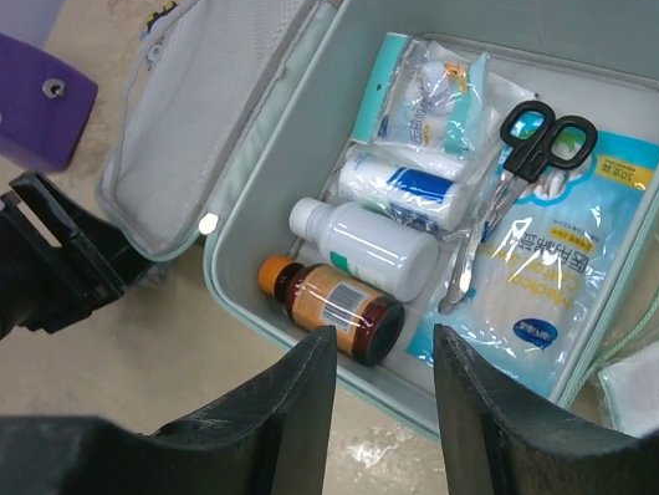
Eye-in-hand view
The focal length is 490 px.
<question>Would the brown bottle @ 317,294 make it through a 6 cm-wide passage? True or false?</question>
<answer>true</answer>
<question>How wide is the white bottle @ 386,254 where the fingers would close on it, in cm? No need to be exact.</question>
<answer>~4 cm</answer>
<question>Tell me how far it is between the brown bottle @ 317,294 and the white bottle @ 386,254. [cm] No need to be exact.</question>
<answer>~5 cm</answer>
